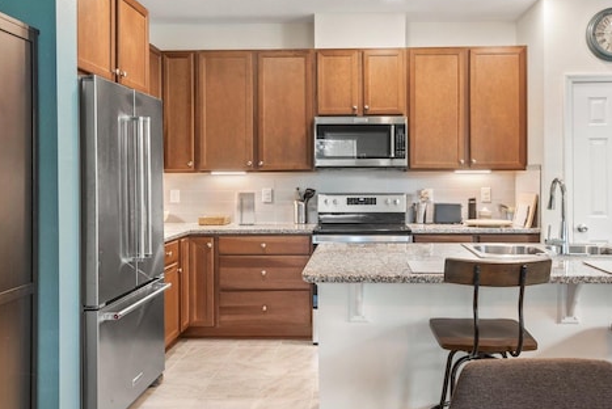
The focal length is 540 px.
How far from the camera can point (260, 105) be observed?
452 centimetres

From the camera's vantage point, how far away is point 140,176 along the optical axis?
3.01m

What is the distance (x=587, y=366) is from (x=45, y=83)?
231cm

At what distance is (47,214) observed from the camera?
2.42m

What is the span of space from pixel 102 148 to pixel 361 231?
7.18ft

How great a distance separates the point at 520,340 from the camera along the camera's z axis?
2.05 meters

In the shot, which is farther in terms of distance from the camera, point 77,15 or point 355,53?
point 355,53

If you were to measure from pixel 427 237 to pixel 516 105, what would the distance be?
4.37 ft

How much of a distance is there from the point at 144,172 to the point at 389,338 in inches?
63.3

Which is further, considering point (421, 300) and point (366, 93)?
point (366, 93)

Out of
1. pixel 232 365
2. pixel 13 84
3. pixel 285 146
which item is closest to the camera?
pixel 13 84

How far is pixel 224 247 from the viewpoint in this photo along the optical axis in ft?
14.2

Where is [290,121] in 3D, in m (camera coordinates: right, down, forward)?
(-0.13, -0.70, 4.51)

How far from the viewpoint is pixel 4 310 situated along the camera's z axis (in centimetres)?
227

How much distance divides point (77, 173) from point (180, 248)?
64.7 inches

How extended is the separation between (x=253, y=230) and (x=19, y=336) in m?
2.11

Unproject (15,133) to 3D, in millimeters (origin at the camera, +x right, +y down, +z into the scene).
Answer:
(-1180, -294, 2284)

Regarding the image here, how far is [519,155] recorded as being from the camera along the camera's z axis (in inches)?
170

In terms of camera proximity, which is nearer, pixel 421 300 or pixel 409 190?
pixel 421 300

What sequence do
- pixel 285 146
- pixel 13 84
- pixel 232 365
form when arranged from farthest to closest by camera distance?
1. pixel 285 146
2. pixel 232 365
3. pixel 13 84

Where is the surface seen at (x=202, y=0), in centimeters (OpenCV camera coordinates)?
(-80, -158, 420)

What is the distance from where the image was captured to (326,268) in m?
2.33

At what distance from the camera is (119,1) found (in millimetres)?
3004
